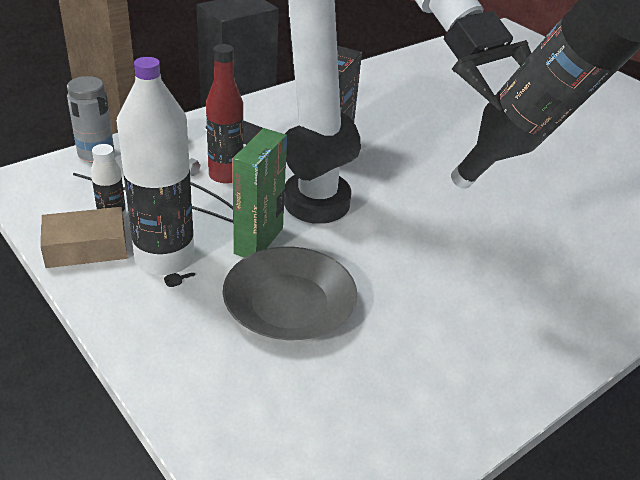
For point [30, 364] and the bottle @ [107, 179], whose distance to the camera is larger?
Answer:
Given point [30, 364] and the bottle @ [107, 179], the farther one from the lens is point [30, 364].
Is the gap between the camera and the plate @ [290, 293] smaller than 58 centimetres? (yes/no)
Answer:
No.
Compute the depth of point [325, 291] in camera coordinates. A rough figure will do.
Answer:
The depth at point [325, 291] is 103 centimetres.
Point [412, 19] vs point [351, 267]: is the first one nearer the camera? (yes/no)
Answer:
No.
